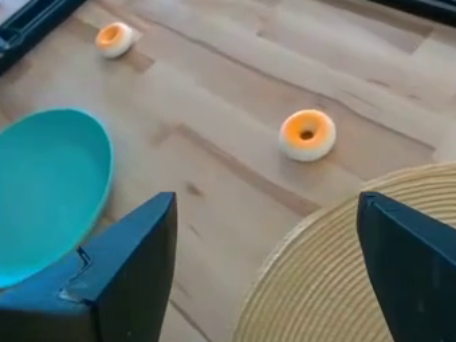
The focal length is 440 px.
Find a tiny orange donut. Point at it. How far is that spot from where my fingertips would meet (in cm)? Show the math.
Where the fingertips would meet: pixel (277, 215), depth ≈ 10.9 cm
Tiny orange donut: pixel (307, 132), depth ≈ 38.8 cm
Ahead = object depth - fingertip depth = 38.8 - 10.9 = 27.9 cm
Right of the fingertips ≈ 5.4 cm
Down from the fingertips ≈ -2.6 cm
Distance = √(ahead² + right² + down²) = √(27.9² + 5.4² + (-2.6)²) = 28.5 cm
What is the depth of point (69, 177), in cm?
45.5
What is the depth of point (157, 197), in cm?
10.2
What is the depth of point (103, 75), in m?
0.533
